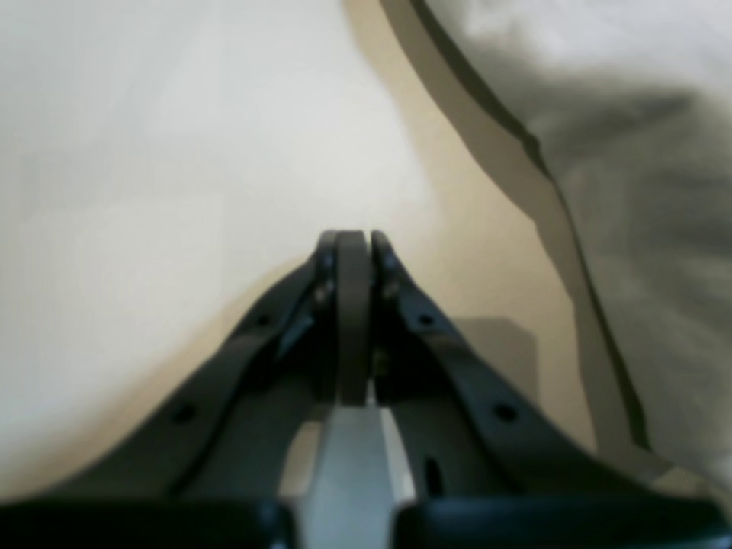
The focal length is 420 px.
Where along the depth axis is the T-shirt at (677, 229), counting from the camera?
Its depth is about 12cm.

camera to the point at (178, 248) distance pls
Close to 12cm.

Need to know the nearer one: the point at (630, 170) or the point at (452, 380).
The point at (452, 380), by the look of it.

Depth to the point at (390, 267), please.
I'd estimate 10cm.

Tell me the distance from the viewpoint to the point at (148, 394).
The camera is 12cm from the point at (148, 394).

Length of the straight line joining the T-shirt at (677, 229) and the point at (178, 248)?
Somewhere around 14cm.

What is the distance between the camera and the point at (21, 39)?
11cm or so.

